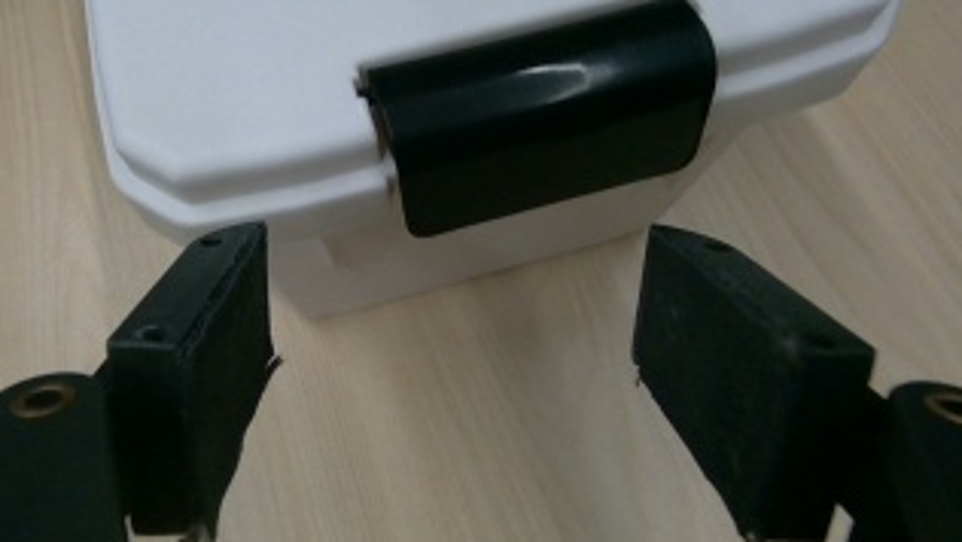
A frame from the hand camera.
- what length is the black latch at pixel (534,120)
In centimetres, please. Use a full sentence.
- In real life, the black latch at pixel (534,120) is about 6.6 centimetres long.
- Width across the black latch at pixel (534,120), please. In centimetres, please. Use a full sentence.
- The black latch at pixel (534,120) is approximately 3.6 centimetres in width.
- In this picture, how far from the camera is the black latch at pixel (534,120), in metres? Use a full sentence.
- The z-distance from the camera to the black latch at pixel (534,120) is 0.131 metres.
